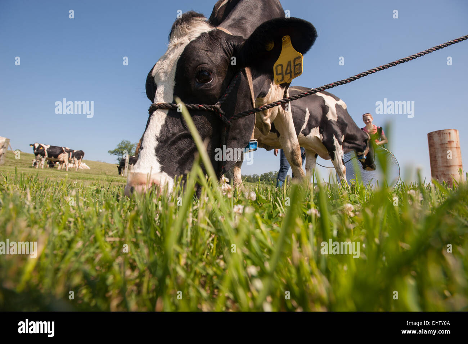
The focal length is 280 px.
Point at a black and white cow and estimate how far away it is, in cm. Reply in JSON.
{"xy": [320, 134], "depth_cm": 313.7}
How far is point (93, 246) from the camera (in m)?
0.598
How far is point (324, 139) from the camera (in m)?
3.103
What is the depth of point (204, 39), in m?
1.363
